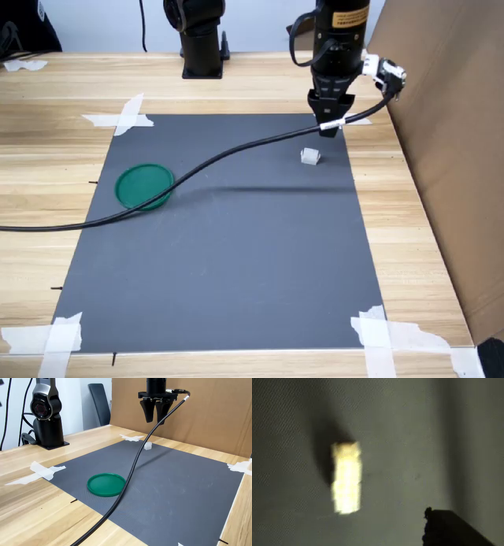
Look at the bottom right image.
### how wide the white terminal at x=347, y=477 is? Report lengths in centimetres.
Maybe 1.4 centimetres.

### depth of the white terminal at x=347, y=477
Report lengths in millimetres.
The white terminal at x=347, y=477 sits about 241 millimetres away.

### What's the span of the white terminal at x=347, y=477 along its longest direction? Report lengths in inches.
I'd say 1.5 inches.

